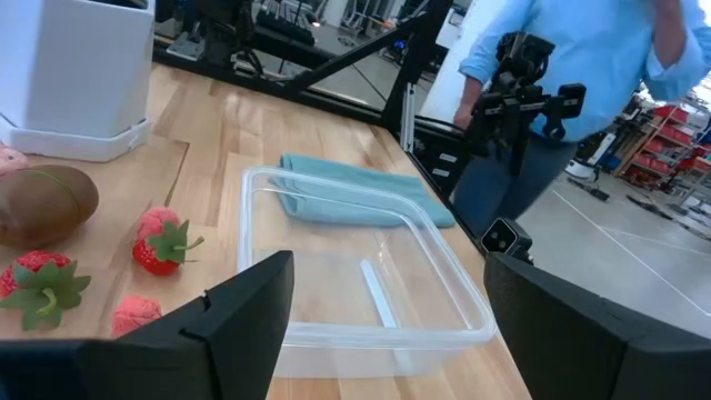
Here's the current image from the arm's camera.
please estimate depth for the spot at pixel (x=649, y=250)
That's 296.5 centimetres.
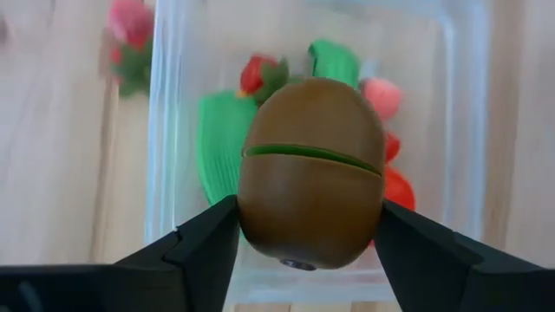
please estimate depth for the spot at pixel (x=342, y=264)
That's 8.8 centimetres.
